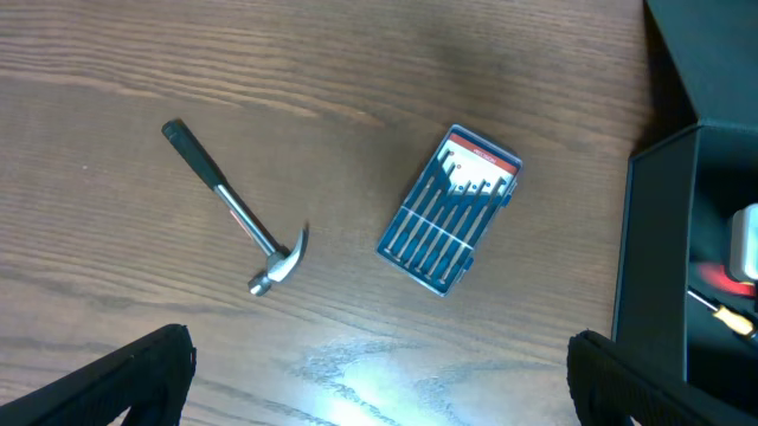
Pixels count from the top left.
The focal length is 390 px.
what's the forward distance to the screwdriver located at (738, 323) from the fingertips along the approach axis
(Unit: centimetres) 15.3cm
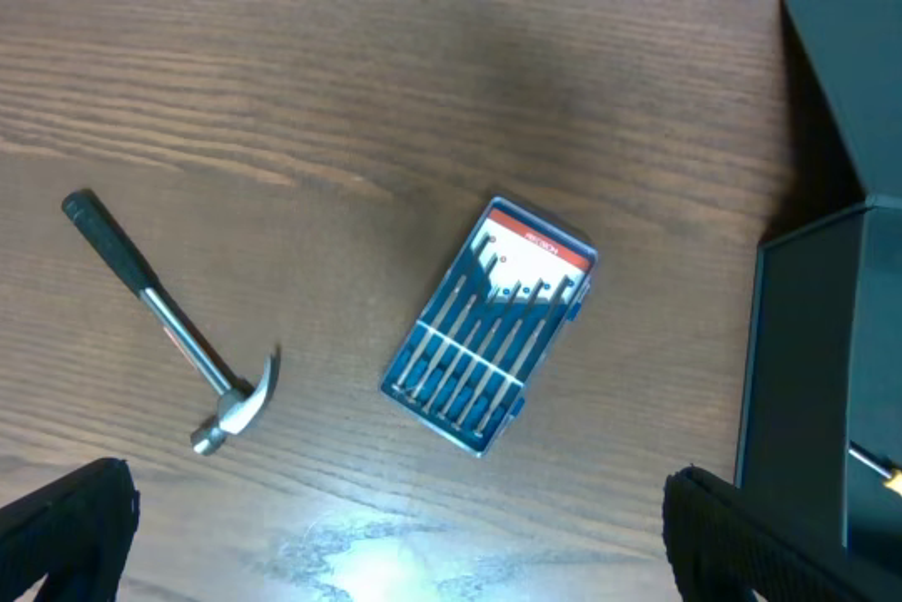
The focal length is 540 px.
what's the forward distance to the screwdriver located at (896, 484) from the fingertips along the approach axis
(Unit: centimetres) 13.7cm
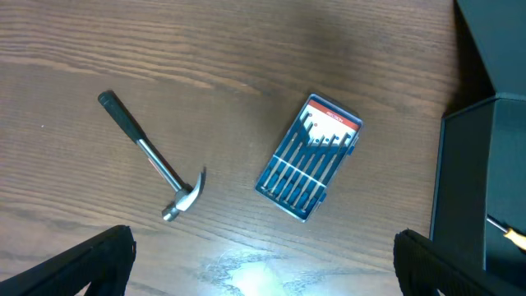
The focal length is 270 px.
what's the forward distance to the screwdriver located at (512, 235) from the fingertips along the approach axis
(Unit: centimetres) 13.6cm
